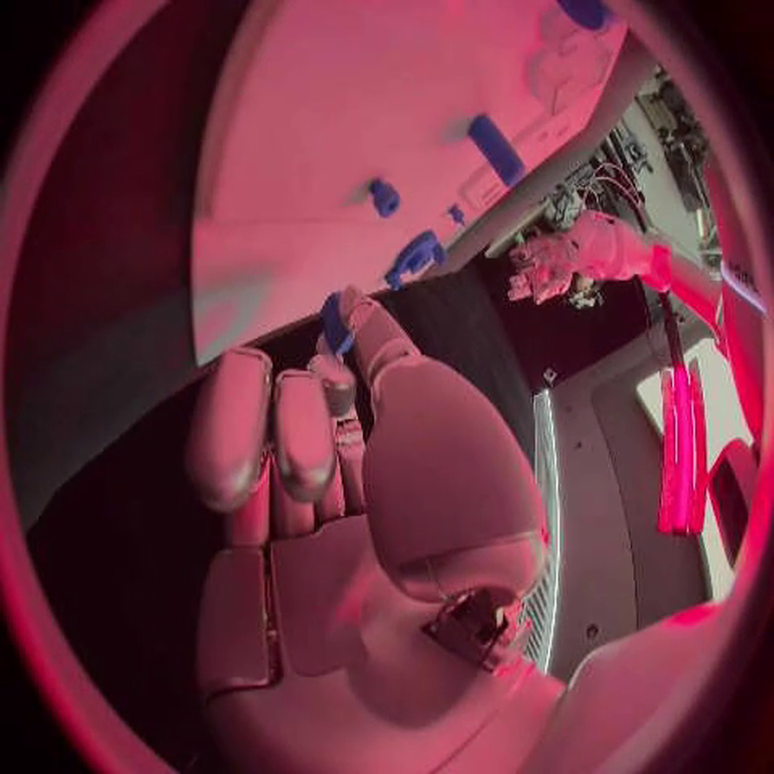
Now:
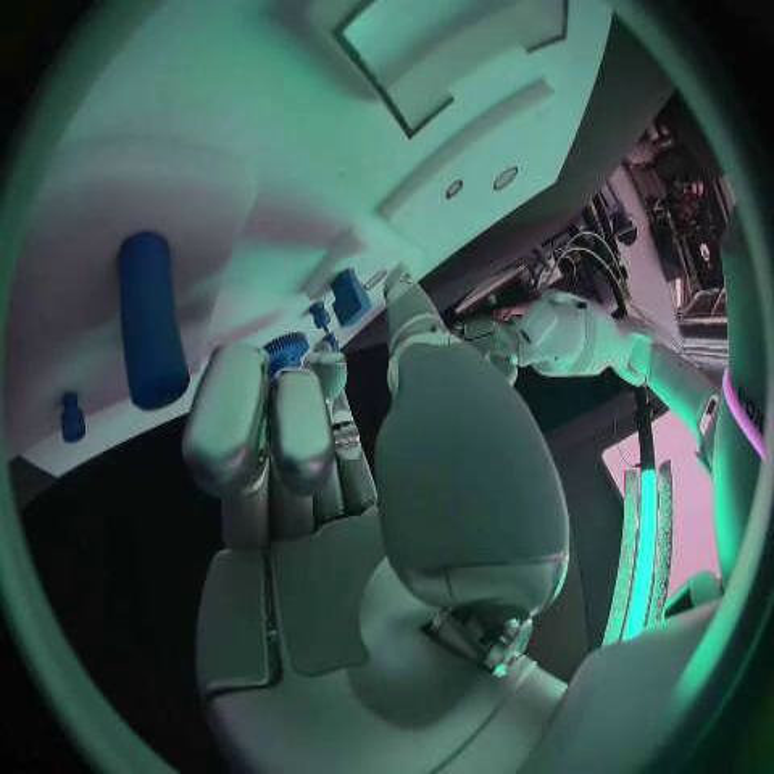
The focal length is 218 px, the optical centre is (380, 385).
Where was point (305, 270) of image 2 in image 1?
[470, 173]
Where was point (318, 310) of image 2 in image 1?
[456, 209]
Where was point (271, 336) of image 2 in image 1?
[422, 228]
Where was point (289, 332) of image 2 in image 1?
[428, 230]
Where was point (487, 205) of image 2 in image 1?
[548, 146]
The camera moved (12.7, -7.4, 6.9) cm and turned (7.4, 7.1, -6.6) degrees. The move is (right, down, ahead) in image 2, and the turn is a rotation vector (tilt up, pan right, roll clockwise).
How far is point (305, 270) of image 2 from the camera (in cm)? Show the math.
In image 1: (470, 173)
Lens distortion: too large to triangulate
Depth by eye ≈ 12.0 cm
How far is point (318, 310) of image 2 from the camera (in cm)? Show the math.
In image 1: (456, 209)
Lens distortion: too large to triangulate
Depth by eye ≈ 17.0 cm
